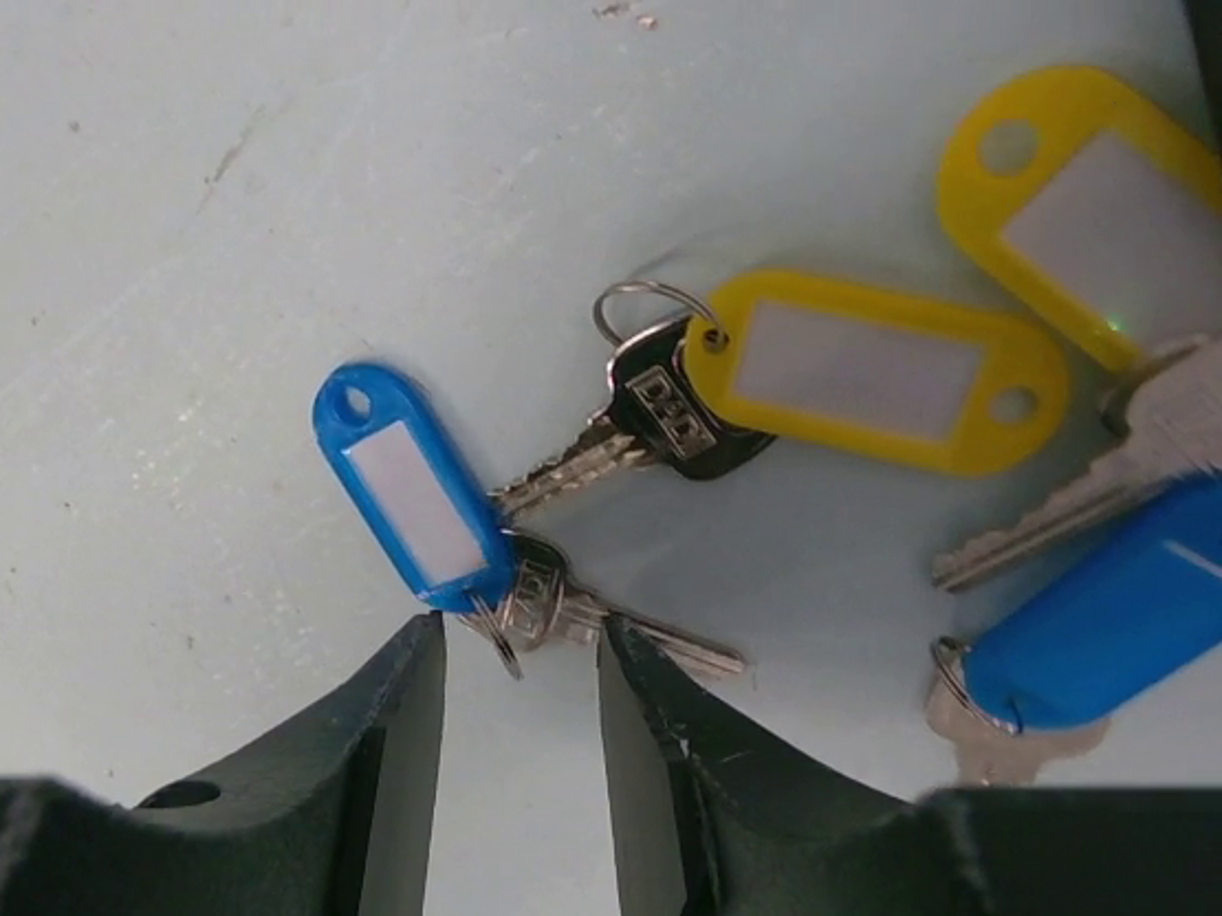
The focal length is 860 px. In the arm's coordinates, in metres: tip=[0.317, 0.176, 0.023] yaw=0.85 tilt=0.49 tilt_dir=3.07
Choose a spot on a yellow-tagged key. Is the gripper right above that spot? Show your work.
Yellow-tagged key: pixel (1082, 199)
Where the gripper would land: (532, 605)
Offset right in the picture ≈ 0.068 m
Offset up in the picture ≈ 0.073 m
Picture right, in the arm's axes = (cos(yaw), sin(yaw)) = (cos(0.85), sin(0.85)) = (0.660, 0.751)
Picture up, in the arm's axes = (-sin(yaw), cos(yaw)) = (-0.751, 0.660)
Move = offset right * picture right + offset up * picture up = 0.068 * (0.660, 0.751) + 0.073 * (-0.751, 0.660) = (-0.010, 0.099) m
Goal = tip + move = (0.317, 0.176) + (-0.010, 0.099) = (0.307, 0.275) m
Distance to move = sqrt((-0.010)^2 + 0.099^2) = 0.100 m
Lined up (within 0.02 m)? 0.100 >= 0.02, so no
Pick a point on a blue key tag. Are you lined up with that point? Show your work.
Blue key tag: pixel (393, 456)
Where the gripper would land: (532, 605)
Offset right in the picture ≈ -0.026 m
Offset up in the picture ≈ 0.026 m
Picture right, in the arm's axes = (cos(yaw), sin(yaw)) = (cos(0.85), sin(0.85)) = (0.660, 0.751)
Picture up, in the arm's axes = (-sin(yaw), cos(yaw)) = (-0.751, 0.660)
Move = offset right * picture right + offset up * picture up = -0.026 * (0.660, 0.751) + 0.026 * (-0.751, 0.660) = (-0.037, -0.002) m
Goal = tip + move = (0.317, 0.176) + (-0.037, -0.002) = (0.280, 0.174) m
Distance to move = sqrt((-0.037)^2 + (-0.002)^2) = 0.037 m
Lined up (within 0.02 m)? 0.037 >= 0.02, so no
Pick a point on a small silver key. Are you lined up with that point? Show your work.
Small silver key: pixel (1170, 415)
Where the gripper would land: (532, 605)
Offset right in the picture ≈ 0.084 m
Offset up in the picture ≈ 0.048 m
Picture right, in the arm's axes = (cos(yaw), sin(yaw)) = (cos(0.85), sin(0.85)) = (0.660, 0.751)
Picture up, in the arm's axes = (-sin(yaw), cos(yaw)) = (-0.751, 0.660)
Move = offset right * picture right + offset up * picture up = 0.084 * (0.660, 0.751) + 0.048 * (-0.751, 0.660) = (0.019, 0.095) m
Goal = tip + move = (0.317, 0.176) + (0.019, 0.095) = (0.336, 0.271) m
Distance to move = sqrt(0.019^2 + 0.095^2) = 0.097 m
Lined up (within 0.02 m)? 0.097 >= 0.02, so no
